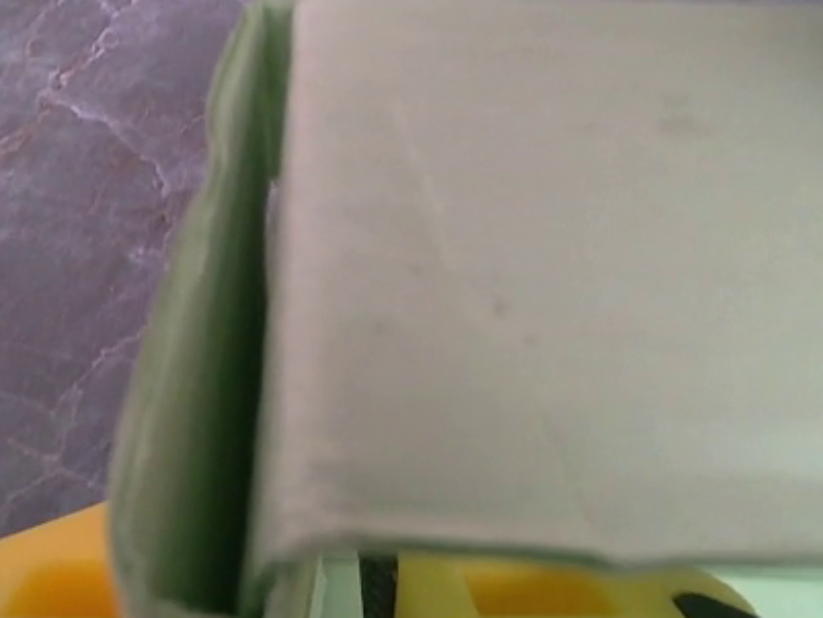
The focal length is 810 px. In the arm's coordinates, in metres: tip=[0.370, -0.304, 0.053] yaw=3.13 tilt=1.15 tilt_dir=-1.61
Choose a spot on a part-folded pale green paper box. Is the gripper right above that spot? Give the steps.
Part-folded pale green paper box: at (598, 292)
Going straight down, the gripper lands at: (304, 506)
Offset right in the image ~ 0.015 m
Offset up in the image ~ -0.008 m (measured in the arm's xy plane; from this camera angle, the point appears above the landing spot)
Image right, in the arm's axes = (cos(yaw), sin(yaw)) = (cos(3.13), sin(3.13)) = (-1.000, 0.012)
Image up, in the arm's axes = (-sin(yaw), cos(yaw)) = (-0.012, -1.000)
Move = offset right * image right + offset up * image up = 0.015 * (-1.000, 0.012) + (-0.008) * (-0.012, -1.000) = (-0.015, 0.008) m
New position = tip + move = (0.370, -0.304) + (-0.015, 0.008) = (0.355, -0.296) m
Length of the move = sqrt((-0.015)**2 + 0.008**2) = 0.017 m
Lined up (within 0.02 m)? 0.017 < 0.02, so yes
